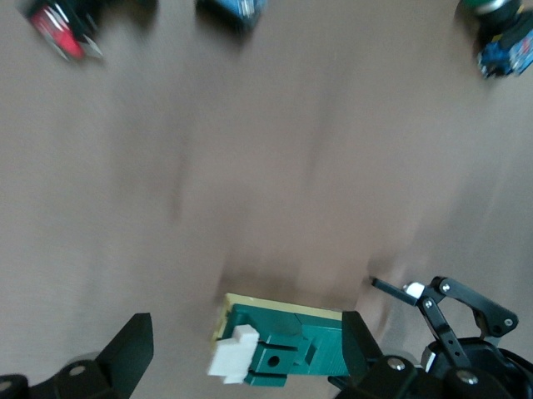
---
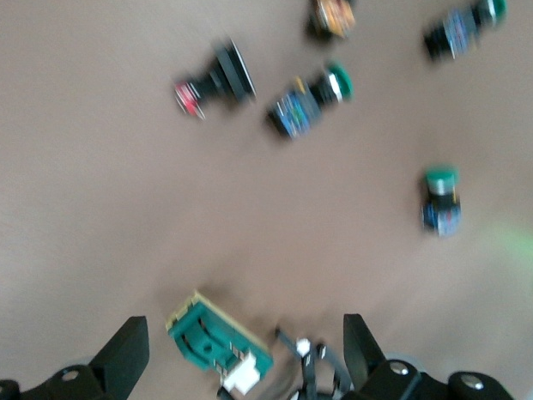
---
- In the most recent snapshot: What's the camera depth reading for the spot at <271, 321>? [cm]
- Roughly 38.3 centimetres.
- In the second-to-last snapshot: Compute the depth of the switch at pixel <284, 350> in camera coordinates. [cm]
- Roughly 21.4 centimetres.
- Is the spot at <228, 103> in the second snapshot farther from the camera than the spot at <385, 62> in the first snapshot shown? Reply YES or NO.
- YES.
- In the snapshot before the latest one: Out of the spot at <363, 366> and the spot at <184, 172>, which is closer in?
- The spot at <363, 366>.
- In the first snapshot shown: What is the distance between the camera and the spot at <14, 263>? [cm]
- Roughly 19.1 centimetres.
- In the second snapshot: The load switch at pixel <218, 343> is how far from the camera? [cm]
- Roughly 31.2 centimetres.
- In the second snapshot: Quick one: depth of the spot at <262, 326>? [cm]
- Roughly 38.1 centimetres.
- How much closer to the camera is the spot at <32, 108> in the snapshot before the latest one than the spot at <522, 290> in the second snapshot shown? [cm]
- 34.4 centimetres.
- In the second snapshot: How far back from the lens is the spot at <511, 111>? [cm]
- Roughly 42.2 centimetres.
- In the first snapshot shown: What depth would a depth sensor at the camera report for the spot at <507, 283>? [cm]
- Roughly 36.9 centimetres.
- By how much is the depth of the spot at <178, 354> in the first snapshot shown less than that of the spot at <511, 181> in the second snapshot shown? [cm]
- 21.2 centimetres.
